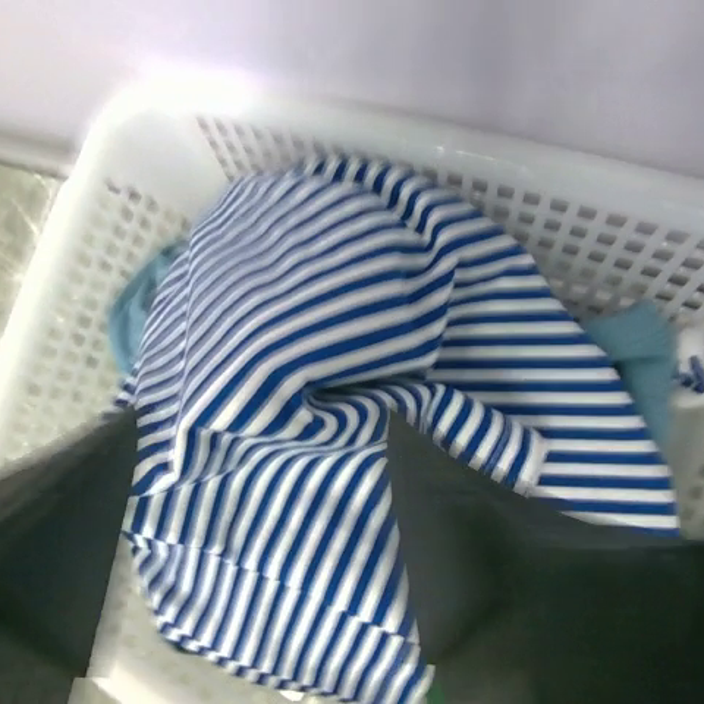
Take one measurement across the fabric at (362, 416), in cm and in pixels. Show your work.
Actual size ≈ 20.5 cm
Edges: (137, 562), (552, 294)
Size in the image = √((552 − 137)² + (562 − 294)²) = 494 px
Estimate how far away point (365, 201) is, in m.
0.23
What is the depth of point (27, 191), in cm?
43.7
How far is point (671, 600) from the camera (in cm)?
4.3
